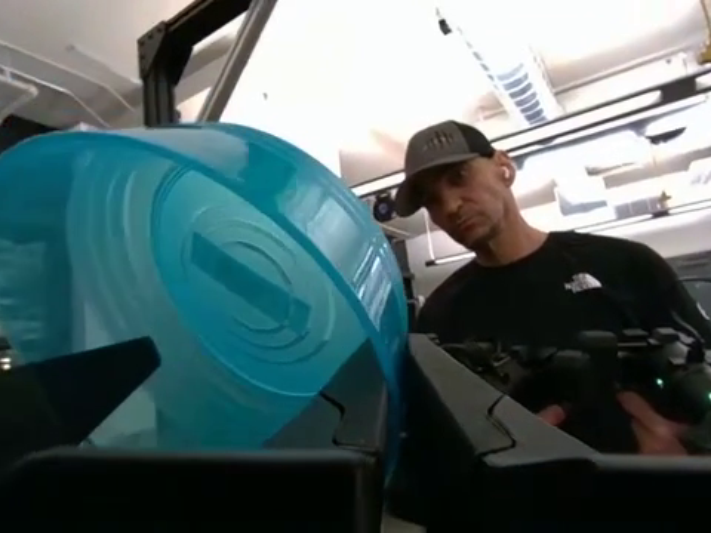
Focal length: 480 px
Q: Determine whether the person at (544, 296) is located at a distance greater than 2 metres from the camera.
A: No
Q: Determine whether the surface at (658, 209) is located at a distance greater than 3 metres from the camera.
A: Yes
Q: Determine whether the surface at (566, 101) is located at a distance greater than 2 metres from the camera.
A: Yes
Q: Determine whether the surface at (708, 159) is located at a distance greater than 3 metres from the camera.
A: Yes
Q: Determine whether the surface at (169, 256) is located at a distance greater than 0.081 metres from the camera.
A: Yes
